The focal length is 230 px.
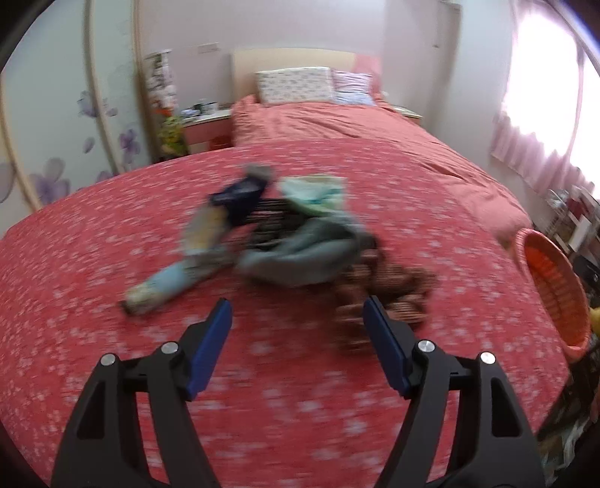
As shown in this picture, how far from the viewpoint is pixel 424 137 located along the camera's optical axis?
4.272ft

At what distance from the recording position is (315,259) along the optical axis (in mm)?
146

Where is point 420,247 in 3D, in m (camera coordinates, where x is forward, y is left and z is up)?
(0.229, -0.133, -0.002)

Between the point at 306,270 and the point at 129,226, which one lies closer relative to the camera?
the point at 306,270

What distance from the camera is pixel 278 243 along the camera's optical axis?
18.9 centimetres

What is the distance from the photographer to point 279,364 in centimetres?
14.6

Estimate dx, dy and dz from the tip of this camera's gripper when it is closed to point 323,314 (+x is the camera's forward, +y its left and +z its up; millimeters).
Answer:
(45, -20, -19)

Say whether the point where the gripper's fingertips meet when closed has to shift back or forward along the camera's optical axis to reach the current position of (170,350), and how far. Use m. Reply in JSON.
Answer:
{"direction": "back", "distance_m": 0.062}

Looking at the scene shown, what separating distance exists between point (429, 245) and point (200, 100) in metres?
2.199

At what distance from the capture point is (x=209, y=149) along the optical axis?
1638 mm

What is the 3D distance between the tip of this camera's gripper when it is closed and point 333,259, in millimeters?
41

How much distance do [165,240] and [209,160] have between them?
0.201m

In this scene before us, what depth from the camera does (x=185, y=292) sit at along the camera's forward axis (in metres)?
0.183

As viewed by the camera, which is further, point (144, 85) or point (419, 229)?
point (144, 85)

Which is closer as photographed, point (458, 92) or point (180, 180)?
point (180, 180)

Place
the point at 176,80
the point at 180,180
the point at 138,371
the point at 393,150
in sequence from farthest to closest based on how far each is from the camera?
the point at 176,80 > the point at 393,150 > the point at 180,180 > the point at 138,371

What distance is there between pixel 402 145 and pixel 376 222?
1160mm

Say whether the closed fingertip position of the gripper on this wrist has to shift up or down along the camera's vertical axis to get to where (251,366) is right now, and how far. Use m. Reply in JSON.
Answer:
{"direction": "down", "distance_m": 0.050}

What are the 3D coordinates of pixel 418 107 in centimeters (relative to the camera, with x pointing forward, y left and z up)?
(222.2, -149.6, 173.0)

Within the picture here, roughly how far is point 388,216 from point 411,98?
2830 millimetres

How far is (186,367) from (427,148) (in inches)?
58.83

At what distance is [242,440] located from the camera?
0.344ft

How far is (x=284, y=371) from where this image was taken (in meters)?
0.143

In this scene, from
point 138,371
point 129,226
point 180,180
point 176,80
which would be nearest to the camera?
point 138,371

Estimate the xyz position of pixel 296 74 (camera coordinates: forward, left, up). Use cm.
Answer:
(156.9, 1.6, 145.1)

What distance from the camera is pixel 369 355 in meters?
0.151

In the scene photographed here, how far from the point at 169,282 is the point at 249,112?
5.253 ft
